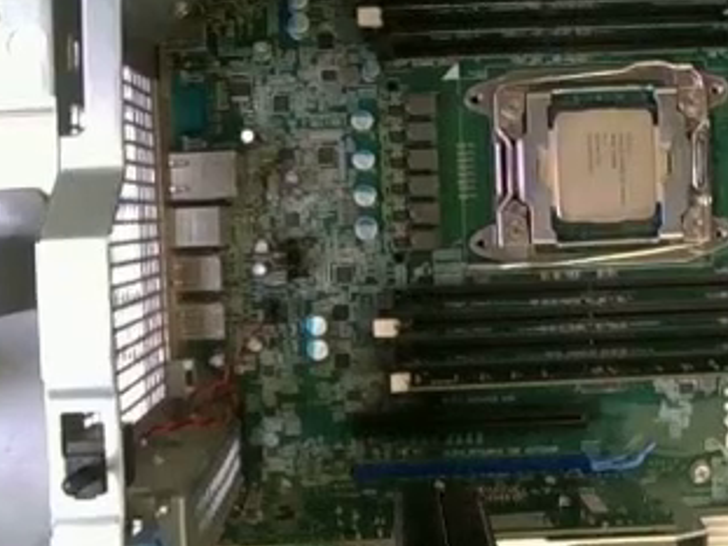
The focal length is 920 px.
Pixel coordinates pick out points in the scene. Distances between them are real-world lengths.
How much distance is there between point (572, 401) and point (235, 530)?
13.9 centimetres

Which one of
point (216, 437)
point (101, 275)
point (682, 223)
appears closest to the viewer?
point (101, 275)

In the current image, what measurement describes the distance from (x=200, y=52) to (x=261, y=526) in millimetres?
175

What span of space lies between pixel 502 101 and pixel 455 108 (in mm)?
18

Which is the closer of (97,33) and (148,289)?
(97,33)

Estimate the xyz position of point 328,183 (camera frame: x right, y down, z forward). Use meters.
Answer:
(-0.013, -0.035, 0.357)

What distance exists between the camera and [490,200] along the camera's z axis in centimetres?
35.5

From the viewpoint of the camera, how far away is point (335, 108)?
13.95 inches

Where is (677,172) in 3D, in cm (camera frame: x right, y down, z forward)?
(12.0, -3.9, 35.0)

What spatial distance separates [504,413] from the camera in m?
0.361

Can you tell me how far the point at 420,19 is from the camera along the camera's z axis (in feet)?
1.147

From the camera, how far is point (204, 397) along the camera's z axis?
34.0 centimetres

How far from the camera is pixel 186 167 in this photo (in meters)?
0.328

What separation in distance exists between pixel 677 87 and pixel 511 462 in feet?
0.515

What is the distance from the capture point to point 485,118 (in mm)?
354

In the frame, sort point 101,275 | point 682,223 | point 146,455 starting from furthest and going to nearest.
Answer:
point 682,223
point 146,455
point 101,275

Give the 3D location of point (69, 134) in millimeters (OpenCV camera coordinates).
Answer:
(-71, -34, 222)

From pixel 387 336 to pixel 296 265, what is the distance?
4.5 centimetres

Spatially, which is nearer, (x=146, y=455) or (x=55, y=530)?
(x=55, y=530)

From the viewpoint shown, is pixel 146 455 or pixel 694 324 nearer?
pixel 146 455

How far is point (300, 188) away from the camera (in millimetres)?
357

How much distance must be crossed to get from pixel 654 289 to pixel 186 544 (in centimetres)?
20.1

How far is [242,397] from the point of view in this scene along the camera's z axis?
1.187 ft
